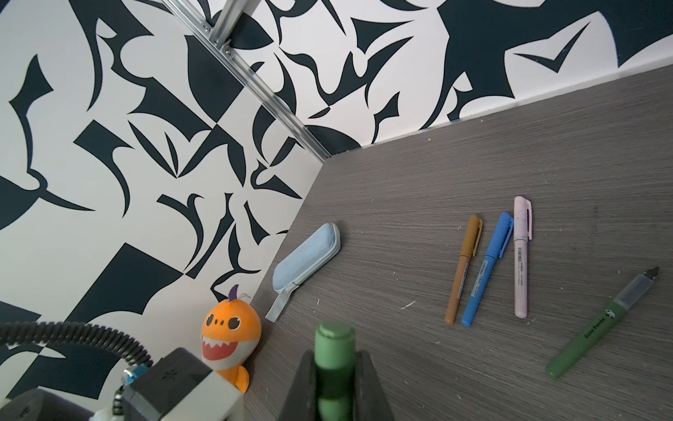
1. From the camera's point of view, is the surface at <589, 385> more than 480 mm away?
No
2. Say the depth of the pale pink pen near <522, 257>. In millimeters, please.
301 mm
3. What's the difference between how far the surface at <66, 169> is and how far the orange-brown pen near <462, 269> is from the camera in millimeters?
179 mm
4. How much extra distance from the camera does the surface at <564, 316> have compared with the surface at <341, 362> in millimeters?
178 mm
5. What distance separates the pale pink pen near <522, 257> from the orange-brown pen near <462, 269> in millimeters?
66 mm
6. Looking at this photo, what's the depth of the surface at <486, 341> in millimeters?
291 mm
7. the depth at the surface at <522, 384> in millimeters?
253 mm
